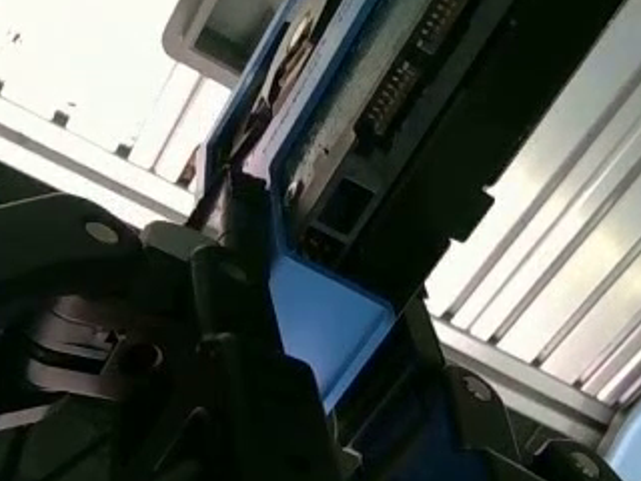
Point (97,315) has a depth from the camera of 4 inches.
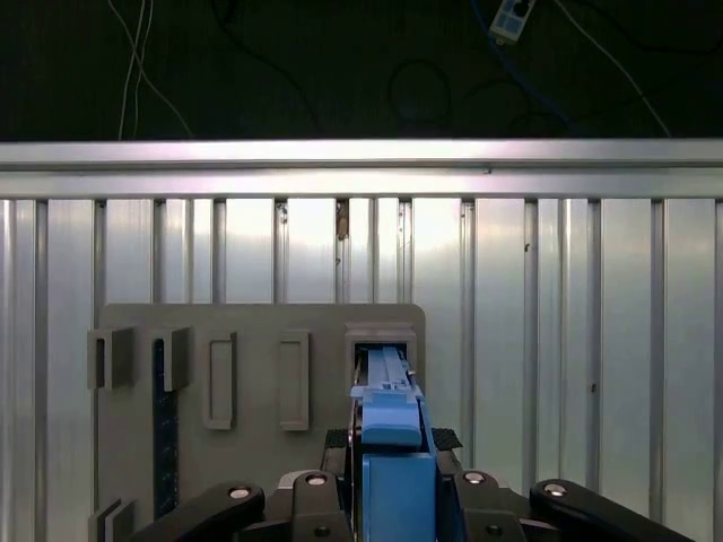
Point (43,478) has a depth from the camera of 12 inches.
